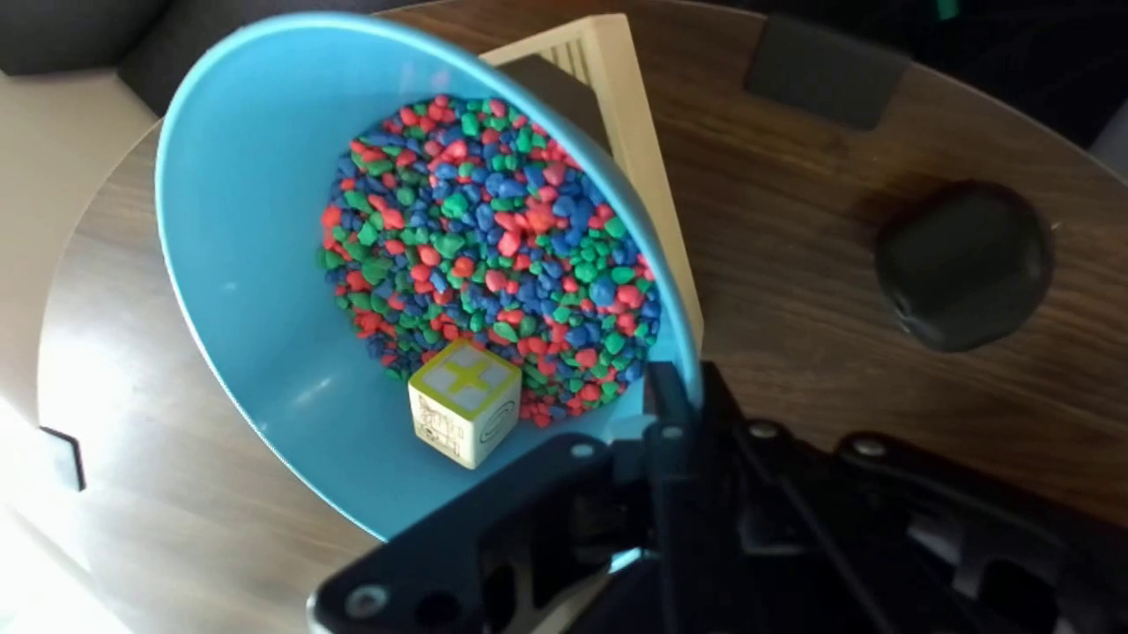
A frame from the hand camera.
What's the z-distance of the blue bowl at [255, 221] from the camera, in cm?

About 21.0 centimeters.

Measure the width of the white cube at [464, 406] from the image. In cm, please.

About 4.1 centimeters.

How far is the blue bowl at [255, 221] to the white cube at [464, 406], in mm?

About 91 millimeters.

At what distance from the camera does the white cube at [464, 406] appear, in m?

About 0.212 meters.

